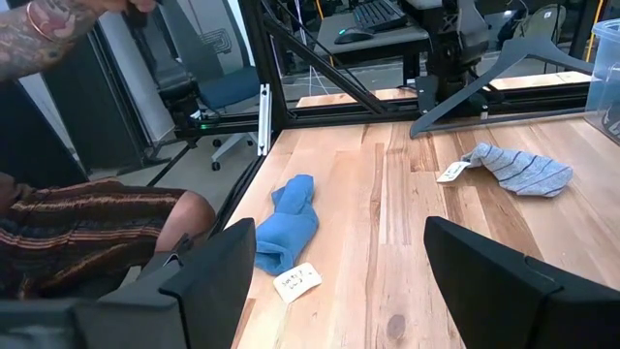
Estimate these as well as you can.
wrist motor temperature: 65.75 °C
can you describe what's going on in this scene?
a black gripper is over a wooden table with two folded or bundled pieces of cloth on it, one plain blue and one greyish with stripes, both with paper tags. a person in striped shorts with a tattooed arm is sitting on the left. behind the table there's a black frame, a hanger, an office chair and a desk with a keyboard and mouse.
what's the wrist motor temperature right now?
65.75 °C
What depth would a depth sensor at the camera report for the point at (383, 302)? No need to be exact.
320 mm
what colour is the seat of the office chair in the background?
blue
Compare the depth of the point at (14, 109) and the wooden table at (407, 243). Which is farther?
the point at (14, 109)
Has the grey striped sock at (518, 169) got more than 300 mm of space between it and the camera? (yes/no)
yes
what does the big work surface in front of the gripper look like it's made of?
wood
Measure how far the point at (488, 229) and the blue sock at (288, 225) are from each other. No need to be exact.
245 mm
